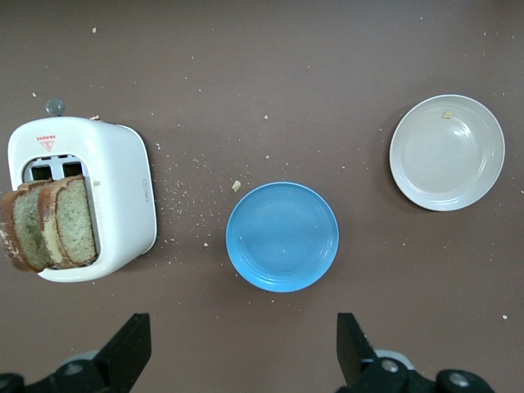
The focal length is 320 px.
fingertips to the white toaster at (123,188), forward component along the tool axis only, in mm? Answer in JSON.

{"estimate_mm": 288}

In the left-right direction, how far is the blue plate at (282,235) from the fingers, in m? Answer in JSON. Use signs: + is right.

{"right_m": 0.042}

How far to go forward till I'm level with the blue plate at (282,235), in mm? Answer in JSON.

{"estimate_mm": 409}

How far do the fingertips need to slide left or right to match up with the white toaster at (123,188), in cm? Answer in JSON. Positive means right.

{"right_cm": -19.0}

